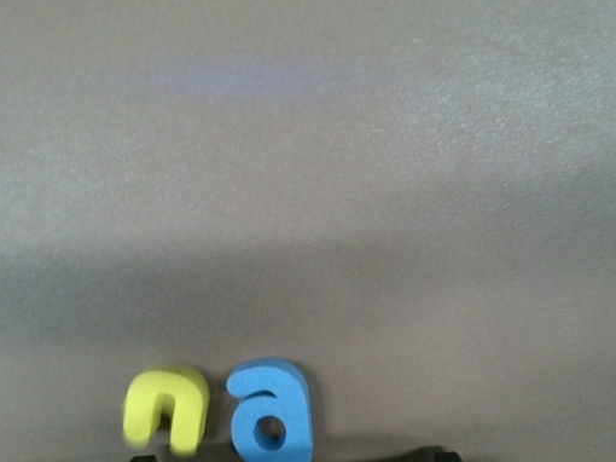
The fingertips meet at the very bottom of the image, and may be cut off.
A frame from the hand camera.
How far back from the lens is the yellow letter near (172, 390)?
0.137 m
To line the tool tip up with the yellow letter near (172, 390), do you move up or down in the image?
up
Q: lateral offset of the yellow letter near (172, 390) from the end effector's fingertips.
left 0.035 m
